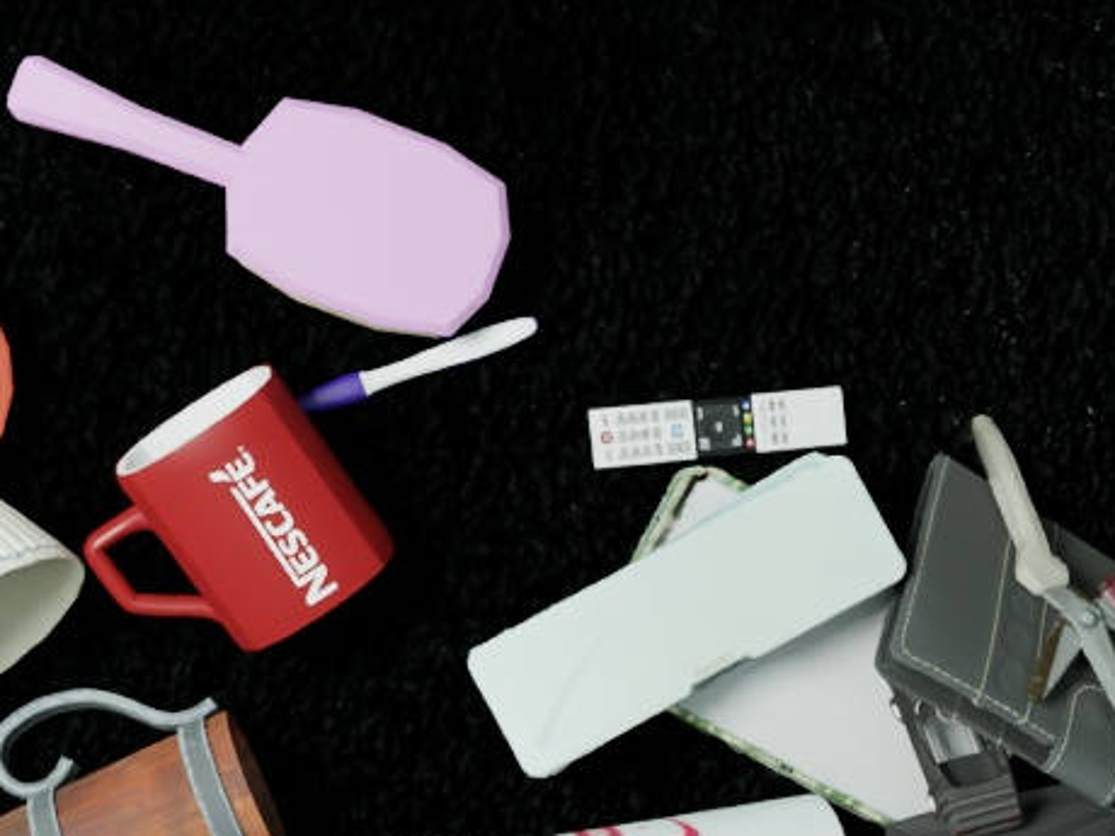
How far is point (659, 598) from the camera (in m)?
0.97
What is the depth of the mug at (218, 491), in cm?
99.3
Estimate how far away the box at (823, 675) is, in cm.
106.7
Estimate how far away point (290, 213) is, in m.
1.00
